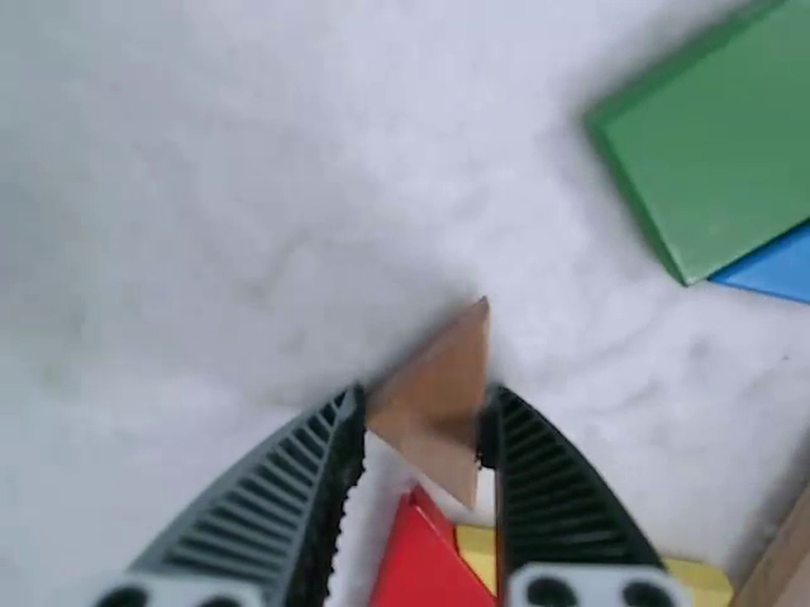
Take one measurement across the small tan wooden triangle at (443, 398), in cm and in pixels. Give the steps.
Real size: about 2.3 cm
Opposite edges: (370, 390), (485, 403)
Apparent size = sqrt((485 - 370)^2 + (403 - 390)^2) = 116 px
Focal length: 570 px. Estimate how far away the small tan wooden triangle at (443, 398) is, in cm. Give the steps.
Distance from the camera = focal length * real size / apparent size = 570 * 2.3 / 116 = 11.3 cm
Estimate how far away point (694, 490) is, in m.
0.128
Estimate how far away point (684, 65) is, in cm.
9.3
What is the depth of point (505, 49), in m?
0.093
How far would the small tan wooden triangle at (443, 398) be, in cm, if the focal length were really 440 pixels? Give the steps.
Distance from the camera = focal length * real size / apparent size = 440 * 2.3 / 116 = 8.7 cm
